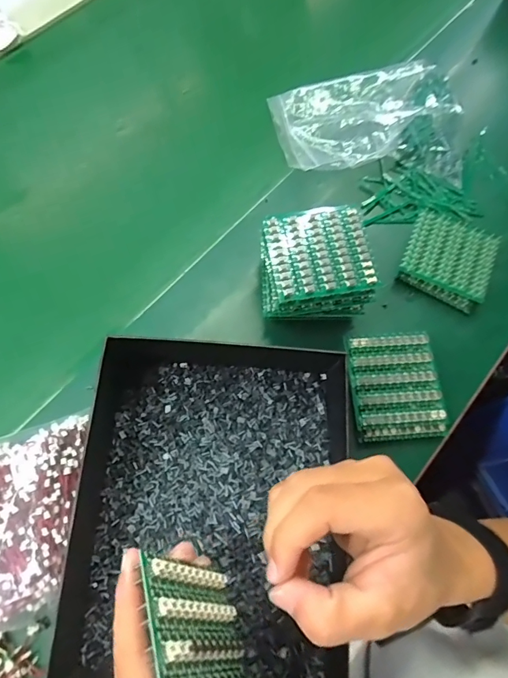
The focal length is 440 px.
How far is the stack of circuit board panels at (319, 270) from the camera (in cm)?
40.6
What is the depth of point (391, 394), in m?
0.392
